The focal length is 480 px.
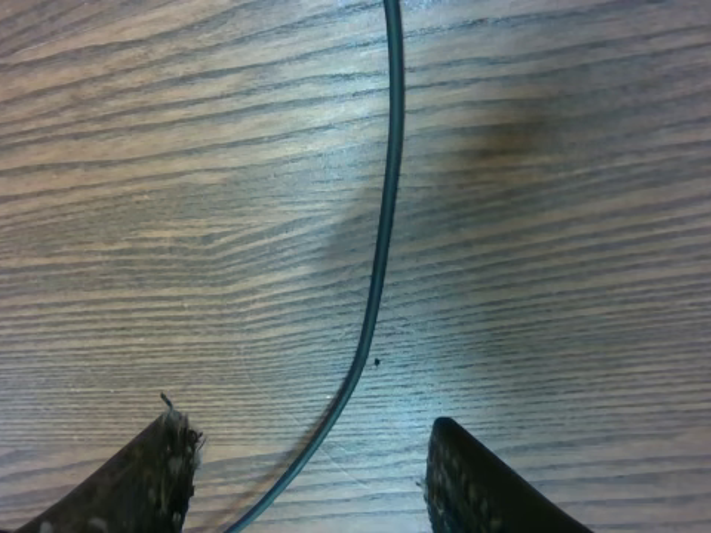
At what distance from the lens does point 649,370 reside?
0.521 ft

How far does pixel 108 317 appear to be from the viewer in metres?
0.18

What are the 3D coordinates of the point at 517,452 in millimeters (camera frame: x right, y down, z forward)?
(58, 67, 177)

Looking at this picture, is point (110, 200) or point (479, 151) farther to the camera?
point (110, 200)

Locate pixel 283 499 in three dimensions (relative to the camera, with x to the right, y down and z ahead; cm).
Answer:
(-3.1, 10.0, 20.4)

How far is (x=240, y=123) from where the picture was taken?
15.0 cm

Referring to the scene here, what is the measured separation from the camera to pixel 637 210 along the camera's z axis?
142 millimetres

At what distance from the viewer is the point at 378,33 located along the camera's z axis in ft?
0.44

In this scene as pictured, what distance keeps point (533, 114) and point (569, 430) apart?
10.7 cm

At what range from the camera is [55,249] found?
17.7cm

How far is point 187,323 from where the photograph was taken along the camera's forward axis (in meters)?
0.18

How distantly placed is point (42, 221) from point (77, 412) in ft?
0.29

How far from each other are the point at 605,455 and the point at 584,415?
18 millimetres

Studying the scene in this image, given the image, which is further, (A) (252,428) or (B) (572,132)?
(A) (252,428)

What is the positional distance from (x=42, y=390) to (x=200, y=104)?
15.2 centimetres

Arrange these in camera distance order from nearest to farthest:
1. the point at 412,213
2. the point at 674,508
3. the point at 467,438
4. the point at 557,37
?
1. the point at 467,438
2. the point at 557,37
3. the point at 412,213
4. the point at 674,508

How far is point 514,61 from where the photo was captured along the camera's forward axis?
133mm

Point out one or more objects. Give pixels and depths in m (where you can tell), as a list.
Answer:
- worktop (24, 176): 0.168 m
- thin black cable (384, 253)
